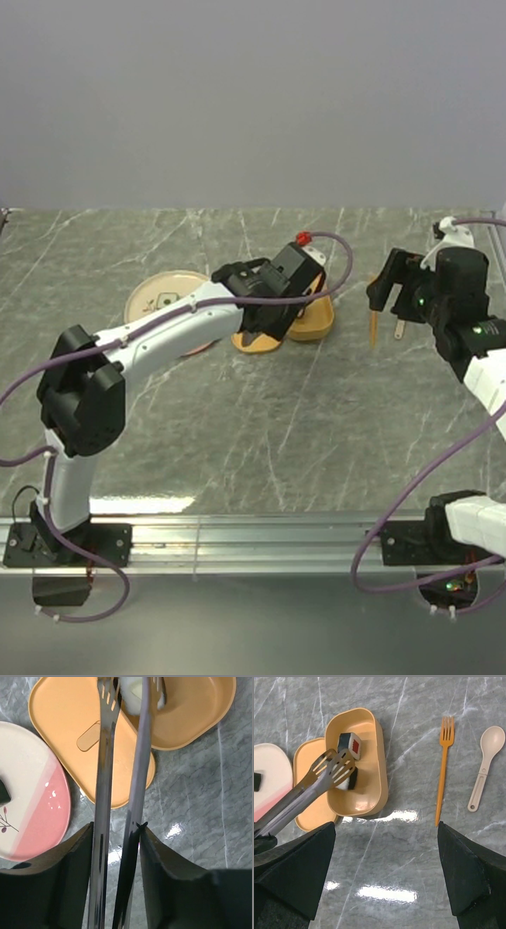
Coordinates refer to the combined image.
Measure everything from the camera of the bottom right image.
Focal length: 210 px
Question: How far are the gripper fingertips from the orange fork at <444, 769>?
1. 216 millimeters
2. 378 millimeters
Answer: 1.

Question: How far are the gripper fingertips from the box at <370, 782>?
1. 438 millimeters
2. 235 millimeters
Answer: 2.

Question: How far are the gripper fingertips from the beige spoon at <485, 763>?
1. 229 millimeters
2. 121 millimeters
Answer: 1.

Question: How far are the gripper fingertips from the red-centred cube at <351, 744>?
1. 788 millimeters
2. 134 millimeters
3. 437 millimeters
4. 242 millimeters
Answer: 4.

